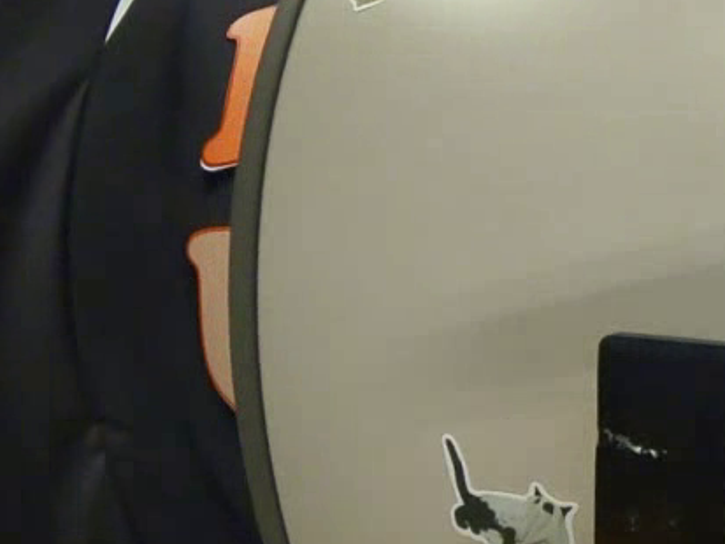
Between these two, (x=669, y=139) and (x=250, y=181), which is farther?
(x=250, y=181)

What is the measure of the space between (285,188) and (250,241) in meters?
0.034

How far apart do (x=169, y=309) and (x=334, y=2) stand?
65.7 centimetres

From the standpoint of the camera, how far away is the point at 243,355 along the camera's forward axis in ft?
0.919

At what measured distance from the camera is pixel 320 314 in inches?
9.77

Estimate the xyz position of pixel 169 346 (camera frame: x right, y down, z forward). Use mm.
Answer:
(-309, 112, 828)

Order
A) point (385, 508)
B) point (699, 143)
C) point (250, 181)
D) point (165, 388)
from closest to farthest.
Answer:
point (699, 143) → point (385, 508) → point (250, 181) → point (165, 388)

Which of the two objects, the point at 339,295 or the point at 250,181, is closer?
the point at 339,295

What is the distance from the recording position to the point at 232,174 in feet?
2.516

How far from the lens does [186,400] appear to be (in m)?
0.825

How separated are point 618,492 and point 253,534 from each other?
86.4cm

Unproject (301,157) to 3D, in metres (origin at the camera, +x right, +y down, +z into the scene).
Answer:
(-0.032, -0.059, 0.260)

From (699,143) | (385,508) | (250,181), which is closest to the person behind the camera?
(699,143)

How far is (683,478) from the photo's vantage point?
8.4 cm

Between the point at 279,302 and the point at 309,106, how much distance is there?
102 mm

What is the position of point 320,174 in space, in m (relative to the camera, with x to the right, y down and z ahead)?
(-0.021, -0.048, 0.250)

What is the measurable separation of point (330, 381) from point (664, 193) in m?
0.168

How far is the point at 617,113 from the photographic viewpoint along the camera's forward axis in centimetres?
13.5

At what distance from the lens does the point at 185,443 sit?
841 millimetres

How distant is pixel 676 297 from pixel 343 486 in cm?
18.5

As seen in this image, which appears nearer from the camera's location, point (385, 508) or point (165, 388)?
point (385, 508)

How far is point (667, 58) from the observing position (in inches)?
4.96

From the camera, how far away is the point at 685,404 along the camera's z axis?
8.5 centimetres
